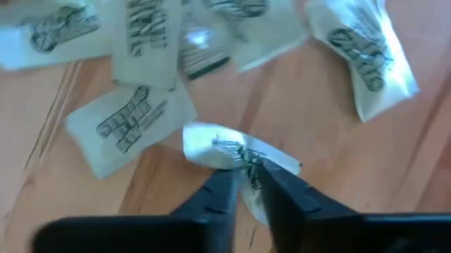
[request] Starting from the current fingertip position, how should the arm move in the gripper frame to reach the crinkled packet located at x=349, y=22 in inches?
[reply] 1.6 to the right, then 2.5 up, then 0.5 forward
